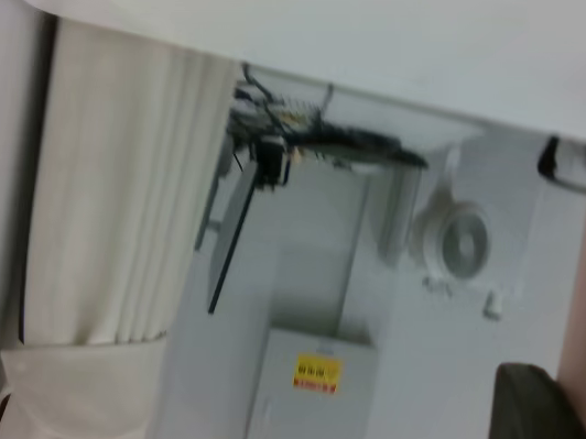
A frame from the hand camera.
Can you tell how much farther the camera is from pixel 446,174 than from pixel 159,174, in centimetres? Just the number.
171.4
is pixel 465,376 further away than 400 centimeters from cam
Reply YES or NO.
NO
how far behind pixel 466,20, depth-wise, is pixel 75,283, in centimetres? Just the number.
31.1
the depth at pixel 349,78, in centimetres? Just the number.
64.1
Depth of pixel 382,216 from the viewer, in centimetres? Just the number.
303.3
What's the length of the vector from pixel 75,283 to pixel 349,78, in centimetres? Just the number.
35.9
